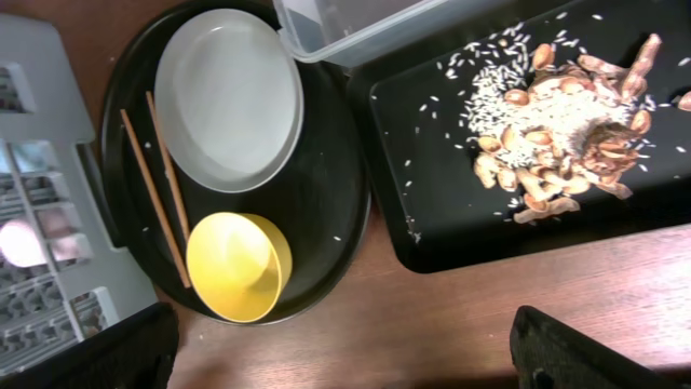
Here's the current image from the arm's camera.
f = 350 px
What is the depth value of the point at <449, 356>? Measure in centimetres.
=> 35.4 centimetres
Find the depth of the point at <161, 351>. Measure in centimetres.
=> 8.7 centimetres
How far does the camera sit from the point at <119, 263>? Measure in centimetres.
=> 45.3 centimetres
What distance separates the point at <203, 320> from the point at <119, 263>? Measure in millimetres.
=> 132 millimetres
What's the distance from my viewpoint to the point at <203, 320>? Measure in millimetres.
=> 464 millimetres
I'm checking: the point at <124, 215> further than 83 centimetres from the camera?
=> nope
